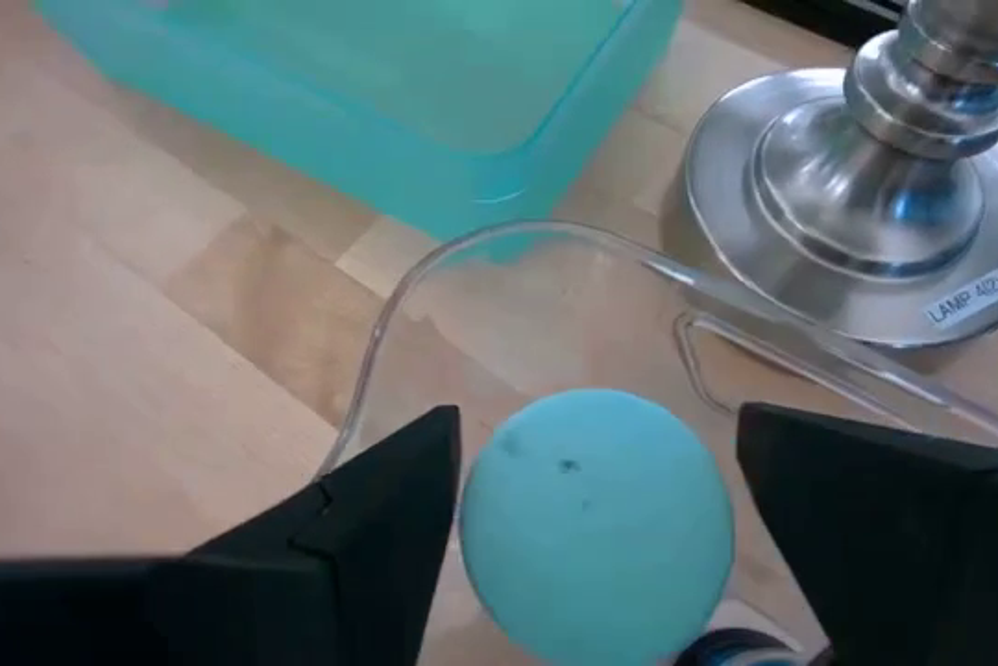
To bring the jaws onto the mint-green cap at (x=596, y=498) vertically in the wrist view, the gripper should travel 1 mm down.
Measured from the camera, the mint-green cap at (x=596, y=498) is 92 mm away.
